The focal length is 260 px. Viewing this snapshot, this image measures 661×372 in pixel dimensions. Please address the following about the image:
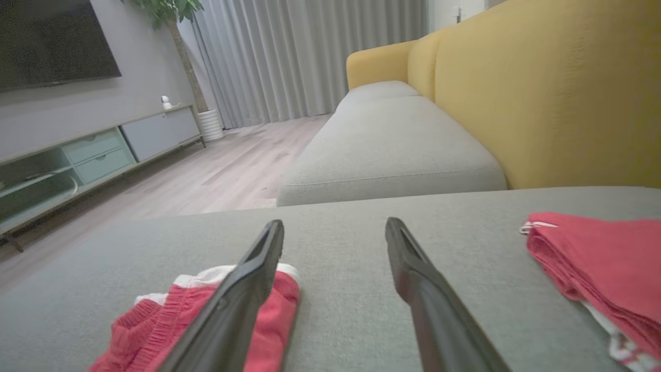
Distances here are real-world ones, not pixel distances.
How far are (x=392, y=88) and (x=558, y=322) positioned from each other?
6.837 feet

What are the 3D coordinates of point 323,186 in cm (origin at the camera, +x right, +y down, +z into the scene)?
(-1.9, -5.0, 62.3)

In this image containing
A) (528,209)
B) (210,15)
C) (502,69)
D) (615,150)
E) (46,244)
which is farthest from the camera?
(210,15)

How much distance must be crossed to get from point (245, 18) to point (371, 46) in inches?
65.57

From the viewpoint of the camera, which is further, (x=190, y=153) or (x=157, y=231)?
(x=190, y=153)

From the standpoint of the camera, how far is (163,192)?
180.7 centimetres

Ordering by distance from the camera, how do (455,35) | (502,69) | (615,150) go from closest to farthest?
1. (615,150)
2. (502,69)
3. (455,35)

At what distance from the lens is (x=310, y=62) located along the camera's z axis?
336.2 cm

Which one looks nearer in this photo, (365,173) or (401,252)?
(401,252)

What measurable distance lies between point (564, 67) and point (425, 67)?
1.269 m

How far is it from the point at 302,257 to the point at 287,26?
377.5 cm

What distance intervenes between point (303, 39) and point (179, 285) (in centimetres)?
376.1

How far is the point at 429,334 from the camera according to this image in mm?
65

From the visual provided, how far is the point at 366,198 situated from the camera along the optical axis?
59.8 centimetres

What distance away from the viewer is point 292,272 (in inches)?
9.72

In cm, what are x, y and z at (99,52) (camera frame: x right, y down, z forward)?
(-200.1, -133.2, 209.2)

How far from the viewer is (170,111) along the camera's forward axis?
8.179 ft

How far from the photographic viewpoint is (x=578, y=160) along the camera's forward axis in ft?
1.472

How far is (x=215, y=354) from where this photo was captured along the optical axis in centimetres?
5.7

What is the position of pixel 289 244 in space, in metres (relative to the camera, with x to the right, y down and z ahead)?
(-0.053, 0.049, 0.328)

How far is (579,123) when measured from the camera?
42.3 cm

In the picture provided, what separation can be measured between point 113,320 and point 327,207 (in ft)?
0.999

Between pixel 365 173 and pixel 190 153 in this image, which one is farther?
pixel 190 153
